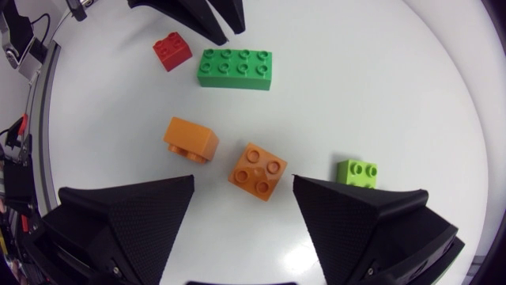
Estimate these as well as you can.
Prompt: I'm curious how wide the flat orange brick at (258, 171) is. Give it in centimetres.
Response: 3.2

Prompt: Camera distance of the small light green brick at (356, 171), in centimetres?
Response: 12.0

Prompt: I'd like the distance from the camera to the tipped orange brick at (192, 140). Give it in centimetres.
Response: 11.6

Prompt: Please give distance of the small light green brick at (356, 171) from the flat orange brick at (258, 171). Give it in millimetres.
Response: 78

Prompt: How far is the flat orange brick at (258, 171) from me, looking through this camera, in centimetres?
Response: 12.2

